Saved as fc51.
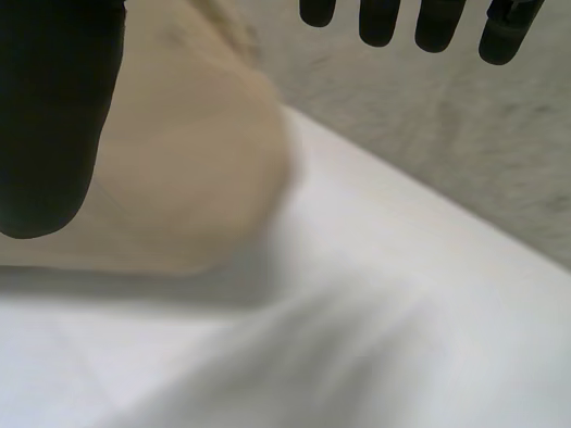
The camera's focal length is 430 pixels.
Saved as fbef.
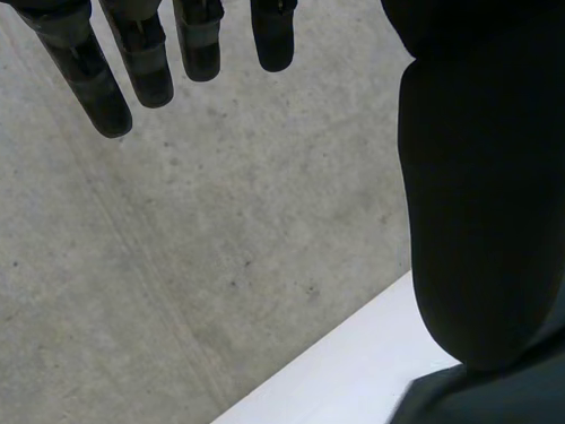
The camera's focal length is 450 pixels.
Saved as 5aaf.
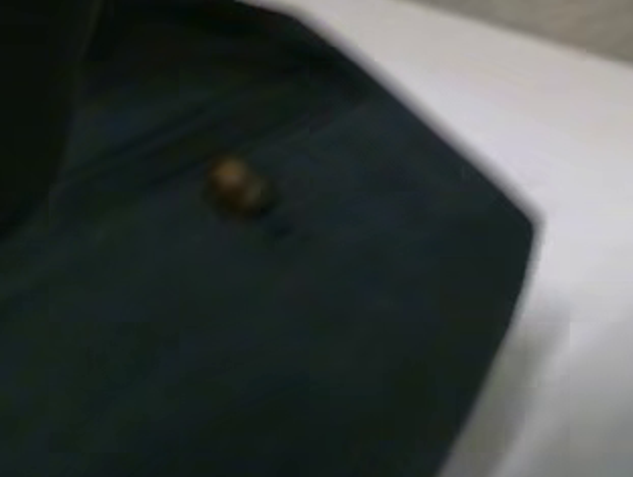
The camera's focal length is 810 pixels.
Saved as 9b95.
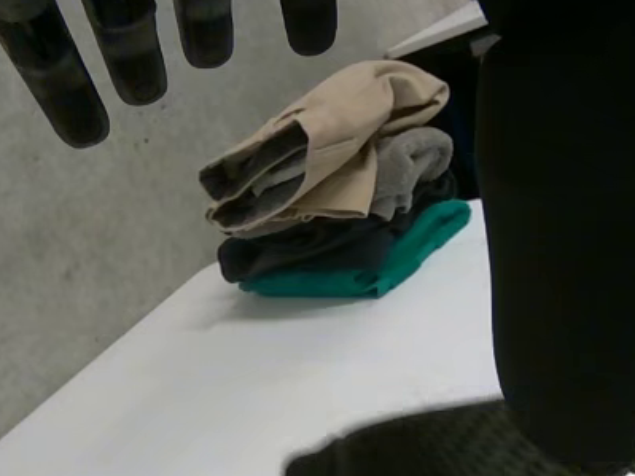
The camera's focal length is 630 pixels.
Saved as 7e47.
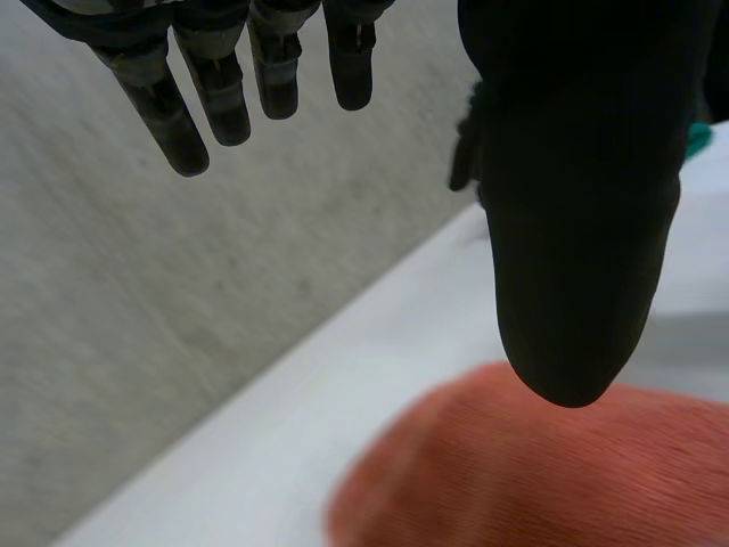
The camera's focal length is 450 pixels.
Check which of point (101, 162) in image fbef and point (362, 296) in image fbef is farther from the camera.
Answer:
Point (362, 296) in image fbef.
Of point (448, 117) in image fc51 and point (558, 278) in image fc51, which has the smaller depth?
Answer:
Point (558, 278) in image fc51.
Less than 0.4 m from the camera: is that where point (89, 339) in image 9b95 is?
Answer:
No.
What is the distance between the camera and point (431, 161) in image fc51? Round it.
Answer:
0.63 m.
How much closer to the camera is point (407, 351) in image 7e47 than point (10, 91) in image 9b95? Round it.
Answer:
0.26 m.
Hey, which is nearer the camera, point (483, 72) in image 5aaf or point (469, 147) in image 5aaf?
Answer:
Point (469, 147) in image 5aaf.
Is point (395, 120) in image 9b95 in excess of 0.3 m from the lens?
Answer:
Yes.
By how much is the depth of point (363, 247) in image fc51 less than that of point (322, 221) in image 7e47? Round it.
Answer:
0.37 m.
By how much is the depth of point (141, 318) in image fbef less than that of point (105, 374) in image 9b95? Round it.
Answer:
0.12 m.
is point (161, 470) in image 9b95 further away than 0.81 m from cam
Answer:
No.
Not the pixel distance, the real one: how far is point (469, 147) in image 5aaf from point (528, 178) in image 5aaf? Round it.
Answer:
0.05 m.
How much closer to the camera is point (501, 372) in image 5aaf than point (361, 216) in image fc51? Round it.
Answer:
0.16 m.
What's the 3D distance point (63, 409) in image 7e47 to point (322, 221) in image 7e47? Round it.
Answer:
0.46 m.
